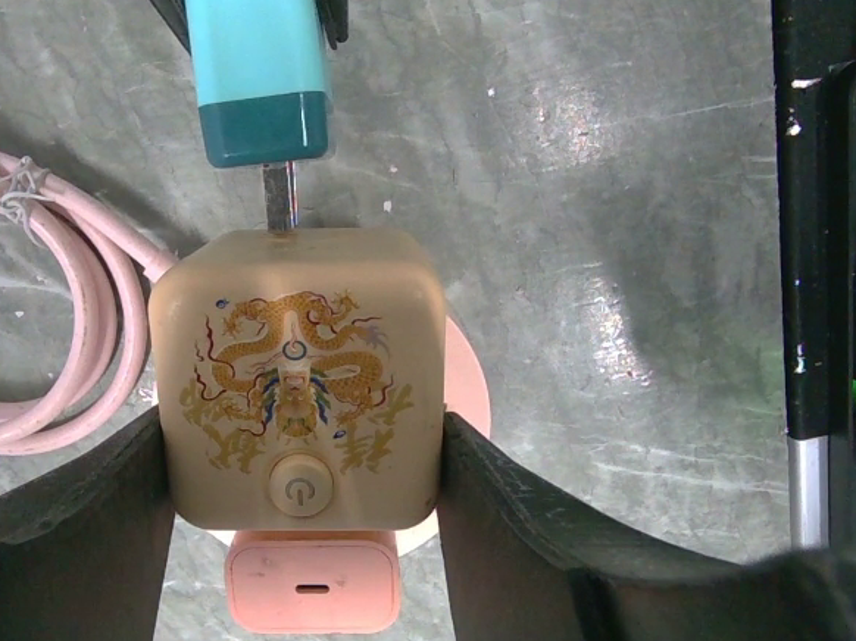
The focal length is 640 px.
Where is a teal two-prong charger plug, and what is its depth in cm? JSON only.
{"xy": [255, 28], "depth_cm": 12.6}
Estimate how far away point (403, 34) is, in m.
0.183
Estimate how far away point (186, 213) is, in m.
0.199
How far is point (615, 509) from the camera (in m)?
0.226
